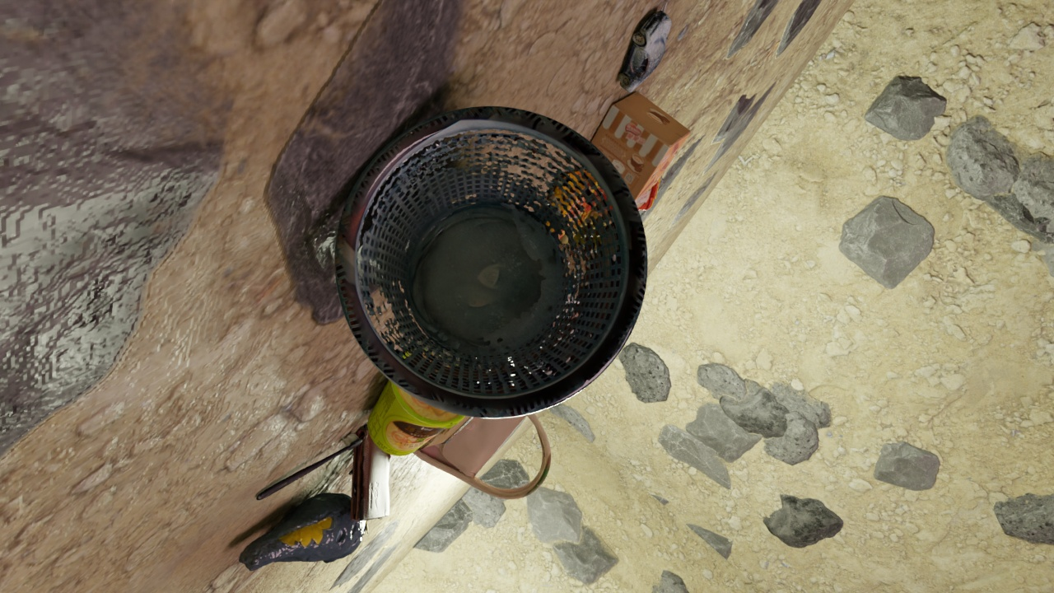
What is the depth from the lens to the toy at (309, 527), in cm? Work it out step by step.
Edge pixels: (239, 562), (350, 498)
Physical size parallel to the image plane ≈ 18.3 cm
Size in pixels = √((350 - 239)² + (562 - 498)²) = 128 px
Focal length ≈ 760 px
Depth = focal length · physical size / size in pixels = 760 · 18.3 / 128 = 108.7 cm
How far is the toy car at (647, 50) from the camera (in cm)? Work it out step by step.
Edge pixels: (660, 9), (631, 91)
Physical size parallel to the image plane ≈ 9.9 cm
Size in pixels = √((660 - 631)² + (91 - 9)²) = 87 px
Depth = focal length · physical size / size in pixels = 760 · 9.9 / 87 = 86.5 cm
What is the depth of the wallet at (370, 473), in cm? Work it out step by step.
Edge pixels: (365, 427), (364, 519)
Physical size parallel to the image plane ≈ 13.0 cm
Size in pixels = √((365 - 364)² + (519 - 427)²) = 92 px
Depth = focal length · physical size / size in pixels = 760 · 13.0 / 92 = 107.4 cm
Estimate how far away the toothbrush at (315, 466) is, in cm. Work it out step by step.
Edge pixels: (256, 500), (360, 437)
Physical size parallel to the image plane ≈ 15.1 cm
Size in pixels = √((360 - 256)² + (500 - 437)²) = 122 px
Depth = focal length · physical size / size in pixels = 760 · 15.1 / 122 = 94.1 cm
